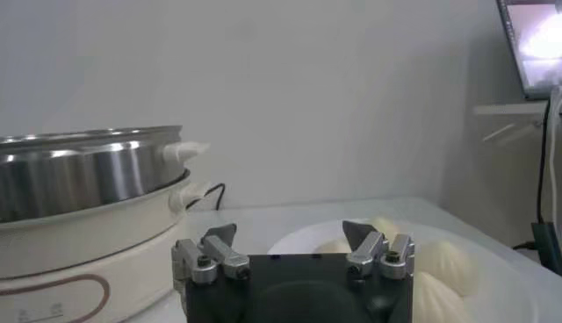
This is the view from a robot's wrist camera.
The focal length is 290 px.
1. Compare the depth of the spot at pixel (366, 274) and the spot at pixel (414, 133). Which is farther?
The spot at pixel (414, 133)
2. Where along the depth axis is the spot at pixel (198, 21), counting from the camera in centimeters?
About 63.5 centimetres
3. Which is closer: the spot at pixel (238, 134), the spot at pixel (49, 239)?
The spot at pixel (49, 239)
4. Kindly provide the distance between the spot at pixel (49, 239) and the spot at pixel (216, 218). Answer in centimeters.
About 40.2 centimetres
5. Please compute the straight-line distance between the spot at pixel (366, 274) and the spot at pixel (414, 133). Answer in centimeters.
About 64.7 centimetres
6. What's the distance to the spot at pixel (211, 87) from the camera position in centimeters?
About 66.6 centimetres
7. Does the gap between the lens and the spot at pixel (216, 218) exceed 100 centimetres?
No
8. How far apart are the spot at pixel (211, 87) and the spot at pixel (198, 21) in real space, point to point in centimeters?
About 14.3 centimetres
